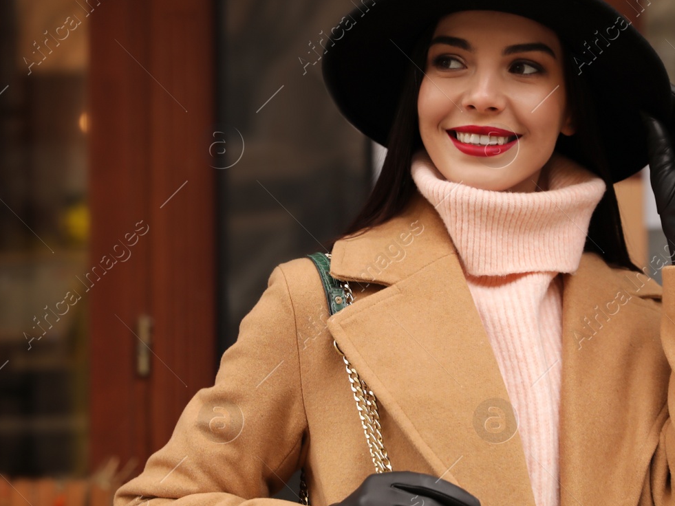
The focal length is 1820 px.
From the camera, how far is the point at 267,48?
709 cm

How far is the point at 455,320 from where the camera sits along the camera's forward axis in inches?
137

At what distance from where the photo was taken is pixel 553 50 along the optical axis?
12.2 feet

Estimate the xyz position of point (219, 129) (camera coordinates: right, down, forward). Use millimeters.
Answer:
(-454, -477, 7042)

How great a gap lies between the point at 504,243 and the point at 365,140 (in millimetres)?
3504

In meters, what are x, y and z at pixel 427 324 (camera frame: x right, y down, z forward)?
(0.17, 0.14, 3.47)

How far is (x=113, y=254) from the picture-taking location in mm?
7082

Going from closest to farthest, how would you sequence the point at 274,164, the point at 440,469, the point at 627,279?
1. the point at 440,469
2. the point at 627,279
3. the point at 274,164

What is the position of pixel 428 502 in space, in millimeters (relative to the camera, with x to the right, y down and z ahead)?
(151, 415, 3009)

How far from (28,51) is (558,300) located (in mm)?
3996

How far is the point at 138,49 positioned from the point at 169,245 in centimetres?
79

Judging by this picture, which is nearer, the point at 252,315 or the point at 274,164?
the point at 252,315

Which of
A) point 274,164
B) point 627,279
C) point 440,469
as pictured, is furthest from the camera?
point 274,164

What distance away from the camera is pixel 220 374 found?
11.4ft

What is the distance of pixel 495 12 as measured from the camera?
365 centimetres

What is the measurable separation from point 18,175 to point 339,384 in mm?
4160

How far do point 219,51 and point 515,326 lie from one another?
12.1 feet

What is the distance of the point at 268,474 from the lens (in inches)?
138

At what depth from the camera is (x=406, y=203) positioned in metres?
3.94

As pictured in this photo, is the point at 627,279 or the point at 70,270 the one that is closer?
the point at 627,279

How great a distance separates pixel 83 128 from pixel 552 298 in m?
3.71

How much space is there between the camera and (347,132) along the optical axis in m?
7.07

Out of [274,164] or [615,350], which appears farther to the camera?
[274,164]
